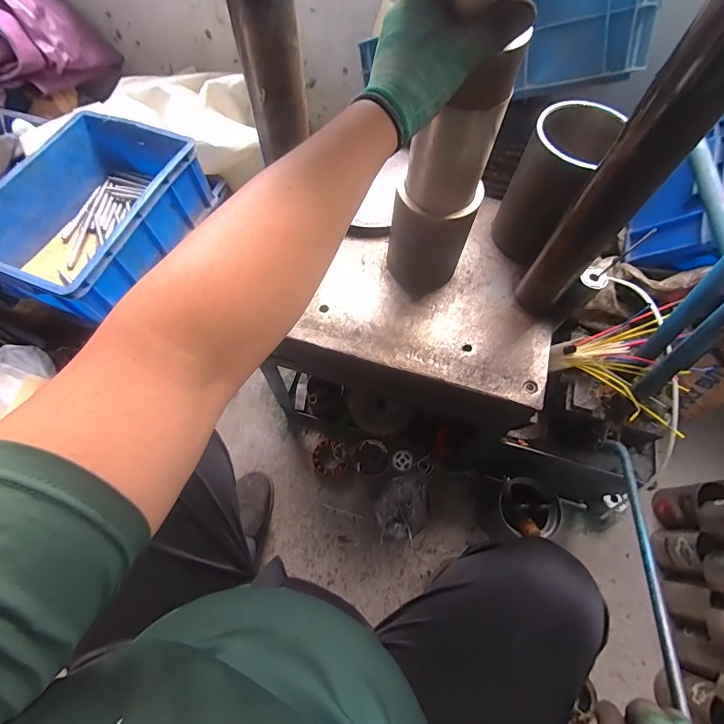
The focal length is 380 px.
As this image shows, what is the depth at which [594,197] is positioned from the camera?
1.389 feet

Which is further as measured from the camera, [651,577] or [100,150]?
[100,150]

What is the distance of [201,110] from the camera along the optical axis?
33.20 inches

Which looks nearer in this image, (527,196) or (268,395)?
(527,196)

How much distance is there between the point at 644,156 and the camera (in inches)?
14.57

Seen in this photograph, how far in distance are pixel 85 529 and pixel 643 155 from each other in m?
0.528

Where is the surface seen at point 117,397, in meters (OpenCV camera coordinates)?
(-0.129, 0.019, 0.201)

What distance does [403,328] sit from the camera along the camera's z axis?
577mm

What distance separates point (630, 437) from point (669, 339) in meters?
0.236

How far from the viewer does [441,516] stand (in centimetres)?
87.5

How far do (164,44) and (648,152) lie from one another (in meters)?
1.203

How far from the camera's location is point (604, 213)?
0.426 m

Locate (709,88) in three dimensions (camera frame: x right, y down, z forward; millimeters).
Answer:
(283, -222, 309)

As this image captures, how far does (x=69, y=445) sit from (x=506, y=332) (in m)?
0.543

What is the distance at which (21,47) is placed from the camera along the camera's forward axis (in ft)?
2.519

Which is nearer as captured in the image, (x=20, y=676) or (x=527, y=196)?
(x=20, y=676)

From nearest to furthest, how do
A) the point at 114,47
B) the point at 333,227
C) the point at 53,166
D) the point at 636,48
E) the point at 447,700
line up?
the point at 333,227, the point at 447,700, the point at 636,48, the point at 53,166, the point at 114,47

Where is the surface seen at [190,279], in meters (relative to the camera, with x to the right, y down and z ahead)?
(-0.101, -0.048, 0.223)

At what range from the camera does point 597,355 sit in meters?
0.616

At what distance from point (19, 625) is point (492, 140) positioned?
0.518m

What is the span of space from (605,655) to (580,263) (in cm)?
83.5

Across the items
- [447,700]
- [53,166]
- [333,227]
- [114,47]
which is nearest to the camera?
[333,227]

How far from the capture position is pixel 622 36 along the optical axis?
52.2 centimetres
